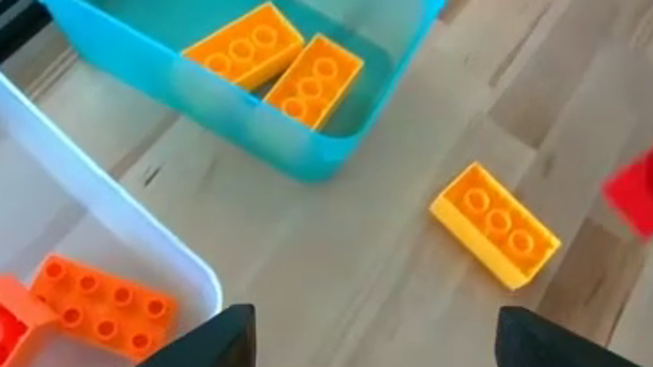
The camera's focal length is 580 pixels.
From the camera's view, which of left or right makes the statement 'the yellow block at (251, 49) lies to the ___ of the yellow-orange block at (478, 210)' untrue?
Right
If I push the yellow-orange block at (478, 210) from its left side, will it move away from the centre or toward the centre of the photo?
Away from the centre
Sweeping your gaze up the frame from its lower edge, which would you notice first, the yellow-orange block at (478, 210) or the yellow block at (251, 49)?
The yellow-orange block
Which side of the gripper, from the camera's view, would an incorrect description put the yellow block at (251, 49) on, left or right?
Right
